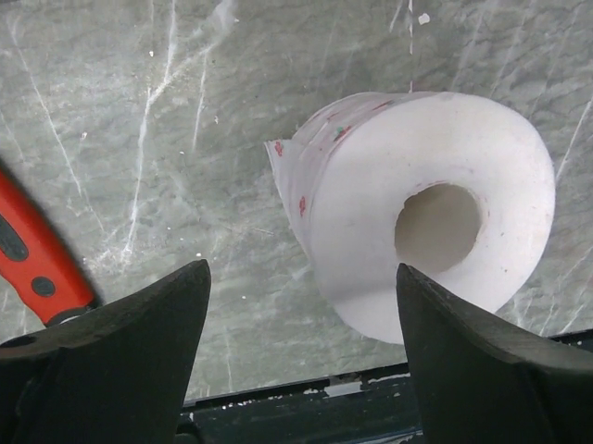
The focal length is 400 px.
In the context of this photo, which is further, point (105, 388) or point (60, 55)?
point (60, 55)

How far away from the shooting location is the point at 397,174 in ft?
0.494

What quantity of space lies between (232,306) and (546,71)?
10.71 inches

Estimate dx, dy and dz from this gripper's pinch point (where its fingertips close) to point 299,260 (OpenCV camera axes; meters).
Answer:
(0.000, 0.009, 0.134)

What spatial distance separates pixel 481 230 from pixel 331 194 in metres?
0.068

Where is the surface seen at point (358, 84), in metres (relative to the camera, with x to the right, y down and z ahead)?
(0.039, -0.087, 0.251)

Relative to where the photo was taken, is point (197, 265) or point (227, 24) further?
point (227, 24)

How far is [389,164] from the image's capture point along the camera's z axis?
149 millimetres

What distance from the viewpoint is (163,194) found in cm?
25.8

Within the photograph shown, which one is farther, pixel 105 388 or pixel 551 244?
pixel 551 244

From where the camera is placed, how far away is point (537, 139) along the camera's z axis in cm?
15.5

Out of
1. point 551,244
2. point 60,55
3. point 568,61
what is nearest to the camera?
point 60,55

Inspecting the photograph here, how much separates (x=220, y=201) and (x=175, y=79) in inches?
3.06

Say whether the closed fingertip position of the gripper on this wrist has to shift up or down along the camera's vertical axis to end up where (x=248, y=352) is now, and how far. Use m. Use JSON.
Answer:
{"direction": "down", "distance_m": 0.080}

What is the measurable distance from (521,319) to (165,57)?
1.087 feet

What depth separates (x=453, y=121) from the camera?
0.148 metres

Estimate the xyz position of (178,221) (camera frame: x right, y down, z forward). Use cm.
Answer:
(-7.6, 0.0, 26.4)

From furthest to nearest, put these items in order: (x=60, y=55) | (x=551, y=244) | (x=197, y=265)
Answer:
(x=551, y=244), (x=60, y=55), (x=197, y=265)

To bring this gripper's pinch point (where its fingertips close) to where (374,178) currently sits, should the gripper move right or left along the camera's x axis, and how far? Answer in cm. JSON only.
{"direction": "right", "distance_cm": 2.7}

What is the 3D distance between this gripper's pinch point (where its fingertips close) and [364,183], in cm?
4.0

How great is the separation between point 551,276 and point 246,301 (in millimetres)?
247

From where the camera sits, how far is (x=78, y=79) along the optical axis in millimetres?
232

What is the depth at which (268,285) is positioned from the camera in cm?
28.6

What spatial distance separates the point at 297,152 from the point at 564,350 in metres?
0.157

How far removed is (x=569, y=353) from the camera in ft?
0.219

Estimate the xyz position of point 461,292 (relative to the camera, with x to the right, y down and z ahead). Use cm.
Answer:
(7.3, 3.1, 17.2)

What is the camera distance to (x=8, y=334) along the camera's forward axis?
274mm
